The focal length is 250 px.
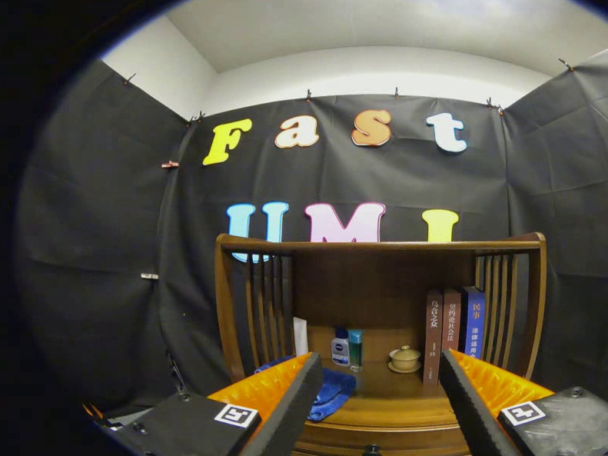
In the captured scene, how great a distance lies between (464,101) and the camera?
119.9 cm

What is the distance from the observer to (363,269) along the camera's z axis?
0.68 metres

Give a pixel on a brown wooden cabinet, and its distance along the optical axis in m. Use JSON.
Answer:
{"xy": [377, 427], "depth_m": 0.292}

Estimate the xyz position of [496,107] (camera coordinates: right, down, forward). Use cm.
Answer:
(116.0, -100.2, 113.2)

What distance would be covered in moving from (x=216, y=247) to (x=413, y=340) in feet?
1.88

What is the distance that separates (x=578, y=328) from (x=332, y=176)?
1.32m

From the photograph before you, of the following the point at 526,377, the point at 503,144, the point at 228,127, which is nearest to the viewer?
the point at 526,377

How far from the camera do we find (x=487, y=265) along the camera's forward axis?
477mm

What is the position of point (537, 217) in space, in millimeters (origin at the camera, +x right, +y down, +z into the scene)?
(1007, -91, 757)

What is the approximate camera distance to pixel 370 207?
1.13 m

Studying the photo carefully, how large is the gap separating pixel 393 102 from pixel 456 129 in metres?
0.42

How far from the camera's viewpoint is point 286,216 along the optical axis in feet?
3.95

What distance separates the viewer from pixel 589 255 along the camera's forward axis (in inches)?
16.73

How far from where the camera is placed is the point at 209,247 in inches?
48.80

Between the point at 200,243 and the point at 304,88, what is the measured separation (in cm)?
129.6

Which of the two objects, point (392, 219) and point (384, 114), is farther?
point (384, 114)

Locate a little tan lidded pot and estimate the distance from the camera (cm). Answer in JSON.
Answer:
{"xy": [405, 359], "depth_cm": 50.1}

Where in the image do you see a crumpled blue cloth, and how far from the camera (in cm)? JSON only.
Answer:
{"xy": [334, 390], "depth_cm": 39.8}

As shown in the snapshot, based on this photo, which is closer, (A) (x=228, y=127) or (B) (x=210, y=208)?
(B) (x=210, y=208)

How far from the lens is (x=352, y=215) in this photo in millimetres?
1143
